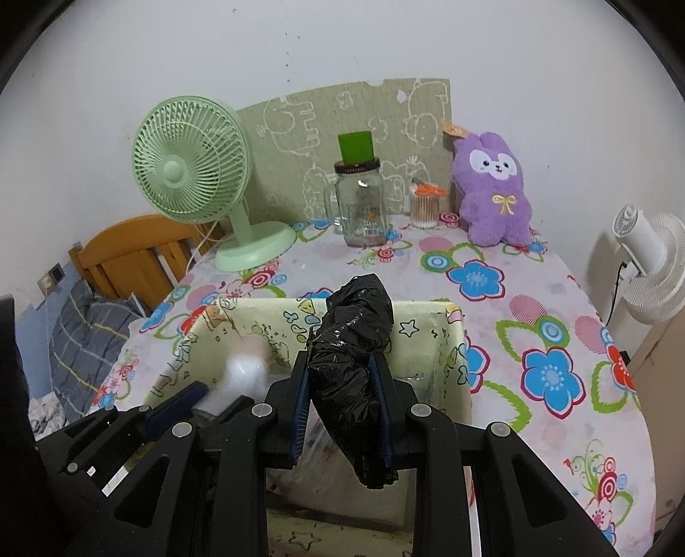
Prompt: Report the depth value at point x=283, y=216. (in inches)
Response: That's 22.5 inches.

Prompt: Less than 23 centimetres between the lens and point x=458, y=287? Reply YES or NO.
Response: NO

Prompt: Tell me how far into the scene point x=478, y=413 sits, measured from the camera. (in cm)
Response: Roughly 18.6 centimetres.

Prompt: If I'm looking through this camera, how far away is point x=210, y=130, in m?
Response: 0.269 metres.

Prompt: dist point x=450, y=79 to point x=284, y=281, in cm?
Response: Approximately 47.4 centimetres.

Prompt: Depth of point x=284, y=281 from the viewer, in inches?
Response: 15.5 inches.

